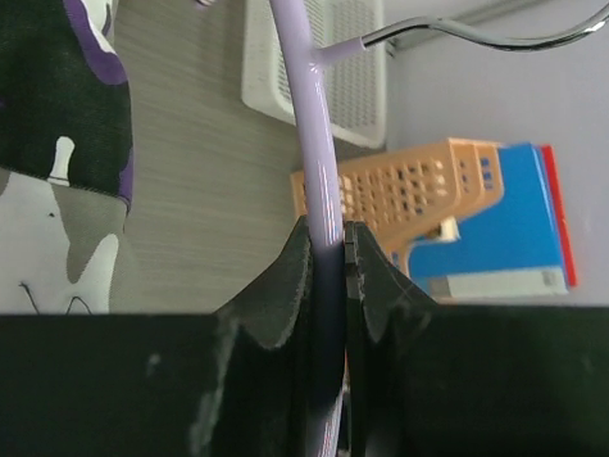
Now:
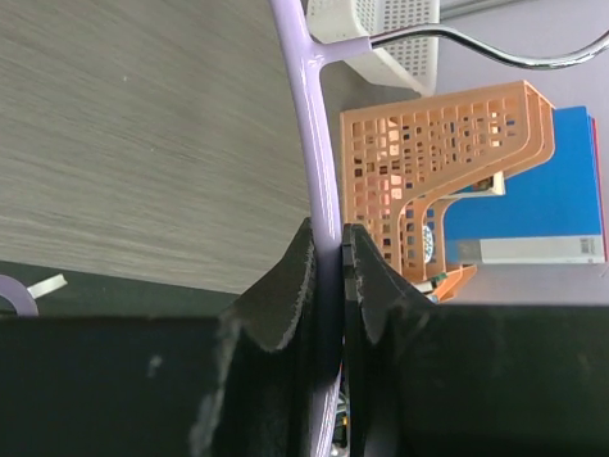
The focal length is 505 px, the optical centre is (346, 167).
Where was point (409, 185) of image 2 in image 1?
hidden
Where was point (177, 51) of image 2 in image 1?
hidden
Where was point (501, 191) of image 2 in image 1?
[454, 237]
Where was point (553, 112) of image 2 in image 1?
[499, 152]
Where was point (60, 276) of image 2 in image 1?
hidden
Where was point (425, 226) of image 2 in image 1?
hidden
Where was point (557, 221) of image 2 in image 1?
[517, 255]
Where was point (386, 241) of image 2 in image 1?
hidden
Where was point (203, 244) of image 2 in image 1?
hidden
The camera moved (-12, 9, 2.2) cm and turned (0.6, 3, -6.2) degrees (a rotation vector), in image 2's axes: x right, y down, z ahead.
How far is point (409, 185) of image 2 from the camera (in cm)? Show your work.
Same point in image 1: hidden, so can't triangulate
Estimated depth ≈ 70.6 cm
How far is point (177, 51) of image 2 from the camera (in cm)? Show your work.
Same point in image 1: hidden, so can't triangulate
Estimated depth ≈ 51.5 cm
